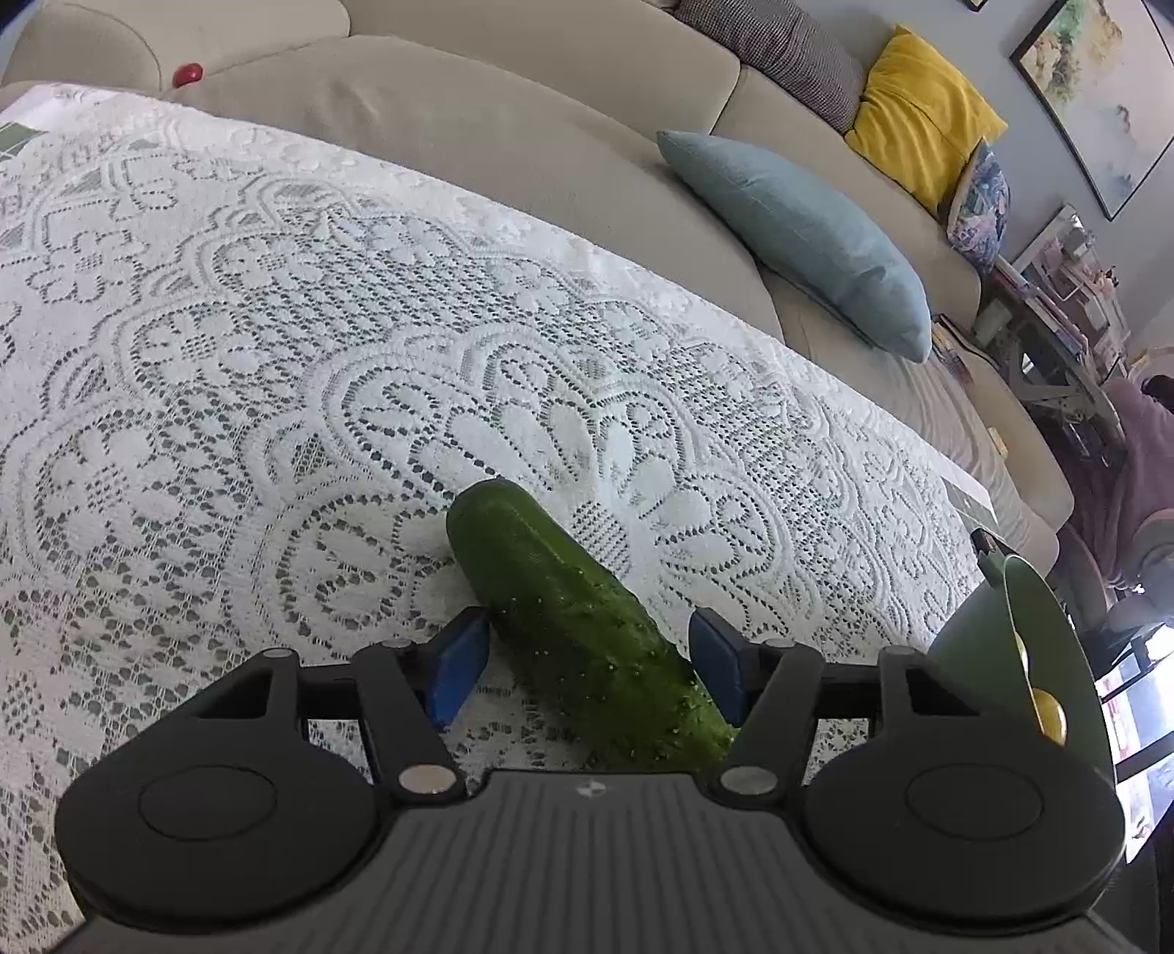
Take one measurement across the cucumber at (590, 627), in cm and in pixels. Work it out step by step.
Physical size: about 4.0 cm
Opposite edges: (523, 680), (633, 594)
Size in pixels = sqrt((633 - 523)^2 + (680 - 594)^2) = 140 px
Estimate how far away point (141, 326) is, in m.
0.16
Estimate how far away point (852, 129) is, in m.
0.96
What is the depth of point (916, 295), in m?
0.60
